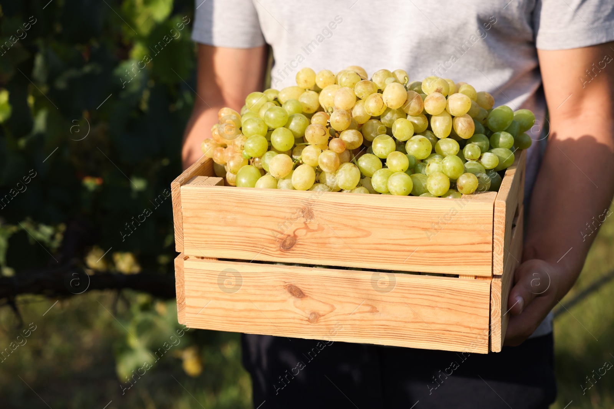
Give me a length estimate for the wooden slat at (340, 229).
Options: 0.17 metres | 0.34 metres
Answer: 0.34 metres
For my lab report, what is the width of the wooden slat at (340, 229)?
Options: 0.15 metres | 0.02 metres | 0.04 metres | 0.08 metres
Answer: 0.08 metres
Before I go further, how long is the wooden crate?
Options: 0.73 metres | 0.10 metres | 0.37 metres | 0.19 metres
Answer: 0.37 metres
